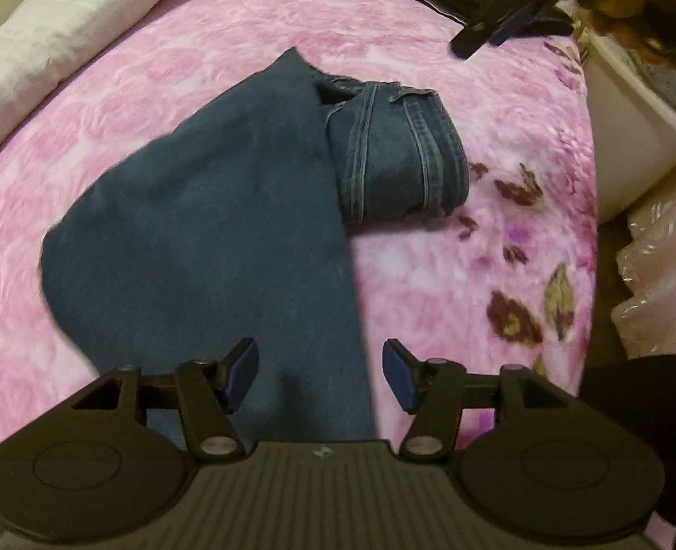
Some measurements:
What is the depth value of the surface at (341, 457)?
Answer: 61 mm
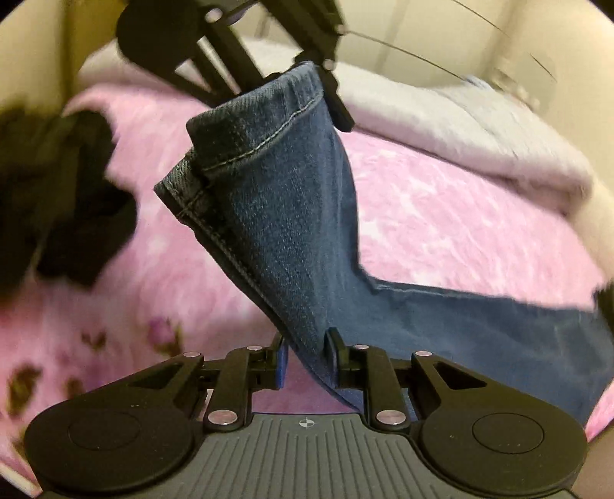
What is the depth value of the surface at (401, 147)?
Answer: 671 mm
